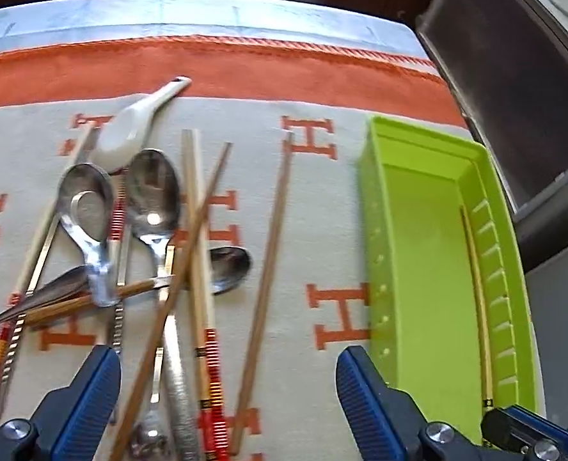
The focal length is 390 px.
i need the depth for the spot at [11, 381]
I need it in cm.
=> ~18.4 cm
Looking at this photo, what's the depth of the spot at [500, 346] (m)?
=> ~0.252 m
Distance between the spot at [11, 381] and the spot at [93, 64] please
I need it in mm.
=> ~285 mm
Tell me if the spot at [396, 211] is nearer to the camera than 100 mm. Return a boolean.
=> False
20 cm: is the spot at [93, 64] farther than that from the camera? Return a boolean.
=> True
